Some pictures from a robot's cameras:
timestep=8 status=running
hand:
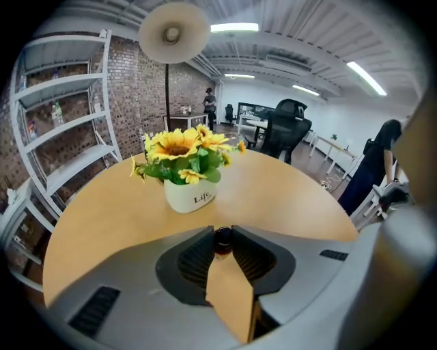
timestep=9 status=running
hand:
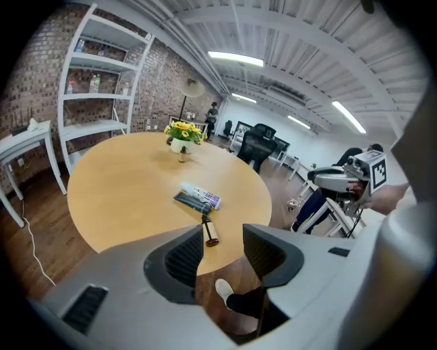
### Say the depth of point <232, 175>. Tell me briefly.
The camera's distance to point <232, 175> comes out to 22.2 inches.

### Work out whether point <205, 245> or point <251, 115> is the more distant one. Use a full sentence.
Comparing how far point <205, 245> and point <251, 115> are from the camera, the farther is point <251, 115>.

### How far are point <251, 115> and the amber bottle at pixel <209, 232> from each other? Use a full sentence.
The 3D distance between point <251, 115> and the amber bottle at pixel <209, 232> comes to 233.2 inches.

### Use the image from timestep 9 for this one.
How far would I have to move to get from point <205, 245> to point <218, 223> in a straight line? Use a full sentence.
Taking depth into account, point <205, 245> and point <218, 223> are 3.0 inches apart.

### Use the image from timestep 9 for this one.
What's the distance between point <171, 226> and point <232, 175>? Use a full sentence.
Measured point to point, point <171, 226> and point <232, 175> are 15.9 inches apart.

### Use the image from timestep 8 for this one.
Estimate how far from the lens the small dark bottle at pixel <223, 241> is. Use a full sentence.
The depth at the small dark bottle at pixel <223, 241> is 3.8 inches.

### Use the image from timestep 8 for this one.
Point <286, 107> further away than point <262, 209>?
yes

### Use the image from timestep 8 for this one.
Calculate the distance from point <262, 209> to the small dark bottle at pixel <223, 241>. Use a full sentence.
The Euclidean distance from point <262, 209> to the small dark bottle at pixel <223, 241> measures 7.6 inches.

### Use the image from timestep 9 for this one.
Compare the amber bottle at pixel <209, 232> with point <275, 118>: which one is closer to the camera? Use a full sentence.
When the amber bottle at pixel <209, 232> and point <275, 118> are compared by distance to the camera, the closer is the amber bottle at pixel <209, 232>.

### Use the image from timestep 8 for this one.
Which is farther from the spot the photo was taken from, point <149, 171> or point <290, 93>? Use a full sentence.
Looking at point <149, 171> and point <290, 93>, the one further back is point <290, 93>.

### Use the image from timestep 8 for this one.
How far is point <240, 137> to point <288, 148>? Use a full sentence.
The vector from point <240, 137> to point <288, 148> has a length of 114.0 inches.

